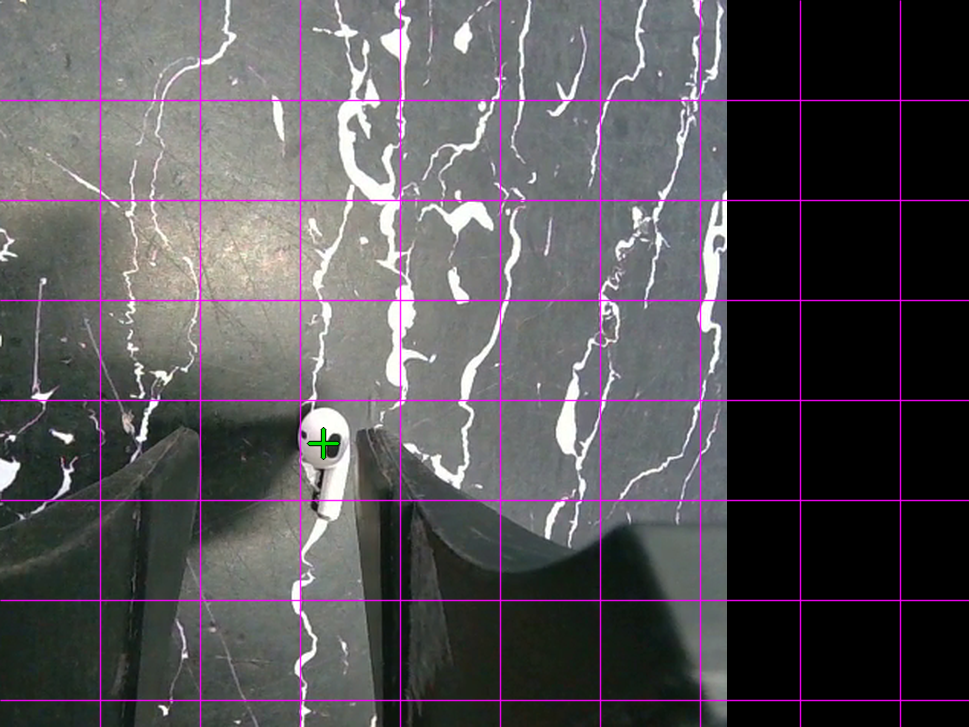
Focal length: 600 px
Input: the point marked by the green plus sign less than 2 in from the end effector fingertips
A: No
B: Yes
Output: B
